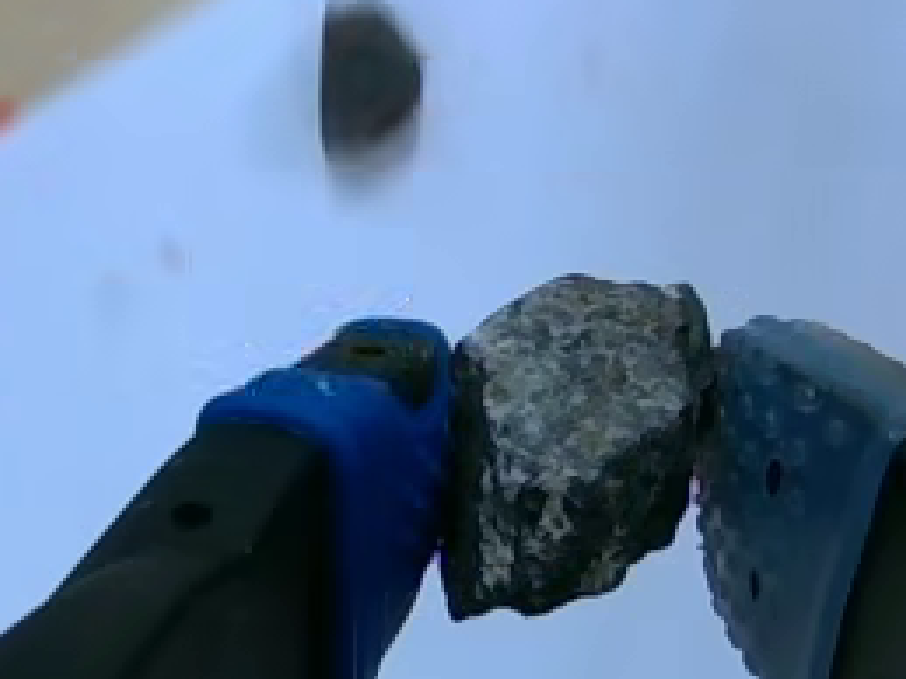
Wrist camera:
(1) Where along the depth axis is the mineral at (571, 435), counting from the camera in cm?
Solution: Somewhere near 13.2 cm.
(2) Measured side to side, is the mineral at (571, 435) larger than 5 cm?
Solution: nope
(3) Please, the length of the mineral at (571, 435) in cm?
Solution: Around 3.5 cm long.
